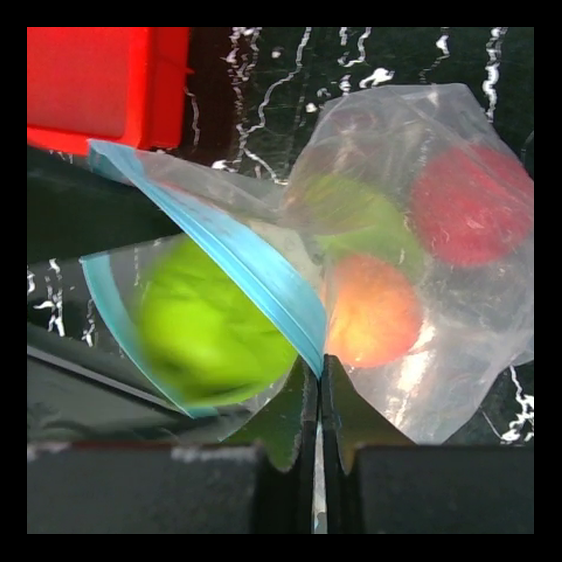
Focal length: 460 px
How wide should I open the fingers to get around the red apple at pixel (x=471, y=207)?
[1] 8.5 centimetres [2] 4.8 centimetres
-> 1
